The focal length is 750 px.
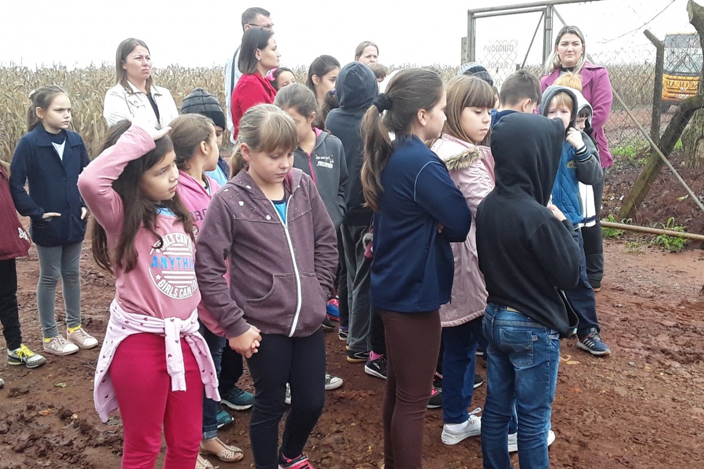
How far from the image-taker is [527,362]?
295 cm

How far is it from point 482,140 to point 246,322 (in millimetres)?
1442

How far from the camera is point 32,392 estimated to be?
4.94 metres

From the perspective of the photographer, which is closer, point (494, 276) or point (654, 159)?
point (494, 276)

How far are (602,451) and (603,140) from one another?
2929 millimetres

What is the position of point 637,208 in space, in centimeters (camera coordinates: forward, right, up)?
(876, 343, 32)

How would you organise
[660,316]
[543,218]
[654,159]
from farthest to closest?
[654,159] → [660,316] → [543,218]

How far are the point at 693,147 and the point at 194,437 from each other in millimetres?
9368

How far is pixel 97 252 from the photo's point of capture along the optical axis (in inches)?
119

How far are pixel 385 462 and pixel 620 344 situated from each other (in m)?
2.49

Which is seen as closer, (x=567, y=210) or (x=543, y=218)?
(x=543, y=218)

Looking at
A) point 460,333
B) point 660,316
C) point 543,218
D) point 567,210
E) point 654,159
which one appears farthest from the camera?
point 654,159

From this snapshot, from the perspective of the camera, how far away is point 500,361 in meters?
3.08

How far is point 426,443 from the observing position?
3.92 metres

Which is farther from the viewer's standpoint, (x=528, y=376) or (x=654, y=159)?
(x=654, y=159)

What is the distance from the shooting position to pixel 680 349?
5.08 meters

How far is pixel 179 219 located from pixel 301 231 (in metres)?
0.52

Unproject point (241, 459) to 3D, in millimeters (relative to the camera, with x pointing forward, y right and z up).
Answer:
(3872, -568, -1161)

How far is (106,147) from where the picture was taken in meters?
3.08

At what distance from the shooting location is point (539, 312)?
290 cm

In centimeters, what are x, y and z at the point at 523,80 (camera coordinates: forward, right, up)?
(385, 89, 79)

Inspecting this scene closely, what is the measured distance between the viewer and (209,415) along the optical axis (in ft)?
12.8

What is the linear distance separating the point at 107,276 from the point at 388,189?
18.2 ft
